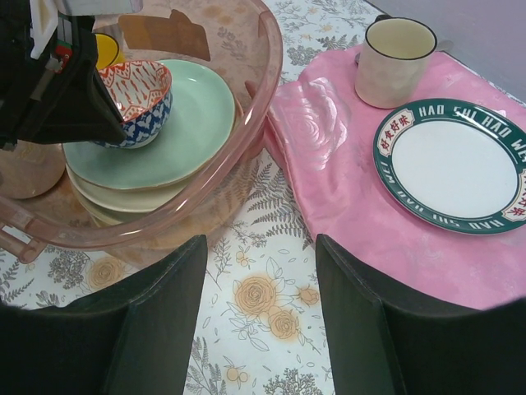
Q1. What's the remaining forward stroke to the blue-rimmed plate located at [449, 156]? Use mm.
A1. 224

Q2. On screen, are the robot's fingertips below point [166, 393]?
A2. no

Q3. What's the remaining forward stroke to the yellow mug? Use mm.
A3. 336

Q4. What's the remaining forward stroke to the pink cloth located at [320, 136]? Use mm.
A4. 261

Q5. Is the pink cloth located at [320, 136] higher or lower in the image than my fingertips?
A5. higher

